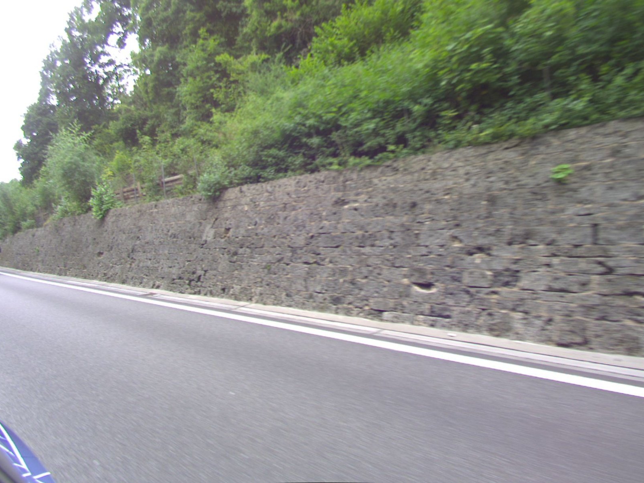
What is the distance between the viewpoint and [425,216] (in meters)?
7.09

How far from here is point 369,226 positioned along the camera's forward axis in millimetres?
7911

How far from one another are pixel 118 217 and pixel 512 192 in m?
15.7

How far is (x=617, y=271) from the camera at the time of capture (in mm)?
5140

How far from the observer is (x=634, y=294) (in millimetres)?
4939

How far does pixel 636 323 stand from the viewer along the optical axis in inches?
190

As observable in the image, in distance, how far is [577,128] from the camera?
586 centimetres

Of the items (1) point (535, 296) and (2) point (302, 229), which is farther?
(2) point (302, 229)

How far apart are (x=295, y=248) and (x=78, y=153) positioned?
16.7 m

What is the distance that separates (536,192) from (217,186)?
855 cm

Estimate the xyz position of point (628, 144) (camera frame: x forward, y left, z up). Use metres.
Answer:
(5.33, -4.11, 1.27)

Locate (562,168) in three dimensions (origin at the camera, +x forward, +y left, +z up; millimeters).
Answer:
(5773, -3496, 1035)

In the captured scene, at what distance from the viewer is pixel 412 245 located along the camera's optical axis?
7.14 metres

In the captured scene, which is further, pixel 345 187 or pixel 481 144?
pixel 345 187

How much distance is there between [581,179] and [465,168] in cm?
177

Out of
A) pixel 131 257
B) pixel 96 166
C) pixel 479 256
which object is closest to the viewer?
pixel 479 256

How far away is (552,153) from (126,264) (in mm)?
14381

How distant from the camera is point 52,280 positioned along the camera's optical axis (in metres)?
19.5

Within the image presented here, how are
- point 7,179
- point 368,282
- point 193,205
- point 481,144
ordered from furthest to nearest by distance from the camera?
point 7,179 → point 193,205 → point 368,282 → point 481,144

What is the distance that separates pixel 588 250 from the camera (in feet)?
17.4

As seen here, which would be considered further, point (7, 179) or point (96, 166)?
point (7, 179)

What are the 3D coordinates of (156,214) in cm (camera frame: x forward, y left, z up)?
(1452, 594, 95)

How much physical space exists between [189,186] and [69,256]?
1076 cm
